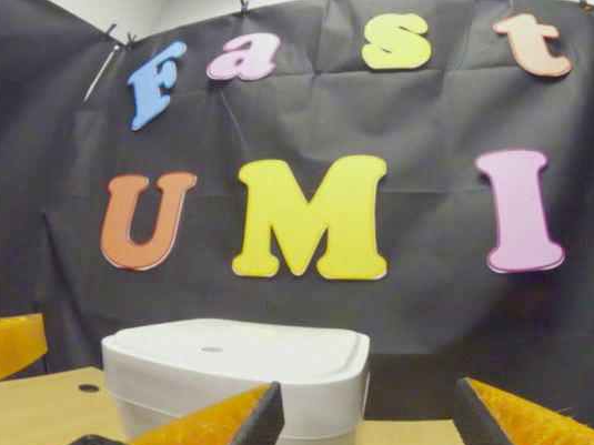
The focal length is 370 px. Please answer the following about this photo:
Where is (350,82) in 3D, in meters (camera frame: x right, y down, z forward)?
(0.126, -0.423, 0.867)

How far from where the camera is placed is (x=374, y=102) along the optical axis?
82.7 centimetres

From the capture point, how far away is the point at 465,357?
0.608 meters

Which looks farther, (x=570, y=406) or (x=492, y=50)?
(x=492, y=50)

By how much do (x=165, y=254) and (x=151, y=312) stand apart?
0.175 m

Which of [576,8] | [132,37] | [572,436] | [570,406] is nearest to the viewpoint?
[572,436]

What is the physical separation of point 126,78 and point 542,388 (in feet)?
5.591

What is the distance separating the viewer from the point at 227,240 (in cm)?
85.0

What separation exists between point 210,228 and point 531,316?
77.3 centimetres

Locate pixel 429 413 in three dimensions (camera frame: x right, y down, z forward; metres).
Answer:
(0.262, 0.469, 0.617)

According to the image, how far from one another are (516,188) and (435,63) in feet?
1.475

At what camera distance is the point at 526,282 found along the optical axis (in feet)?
1.926

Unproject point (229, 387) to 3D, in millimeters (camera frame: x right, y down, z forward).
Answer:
(-47, 114, 196)

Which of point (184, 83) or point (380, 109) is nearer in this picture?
point (380, 109)

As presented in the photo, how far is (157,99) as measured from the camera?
1.061 metres

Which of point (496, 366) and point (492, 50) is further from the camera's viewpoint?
point (492, 50)

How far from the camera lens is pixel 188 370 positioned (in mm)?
203

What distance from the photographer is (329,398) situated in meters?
0.193

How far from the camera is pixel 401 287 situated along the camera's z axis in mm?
687

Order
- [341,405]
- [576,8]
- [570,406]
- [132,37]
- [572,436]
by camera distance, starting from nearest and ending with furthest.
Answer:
[572,436] → [341,405] → [570,406] → [576,8] → [132,37]

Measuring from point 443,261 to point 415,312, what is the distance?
0.433 feet

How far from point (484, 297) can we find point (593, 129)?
526mm

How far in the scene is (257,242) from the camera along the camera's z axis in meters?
0.823
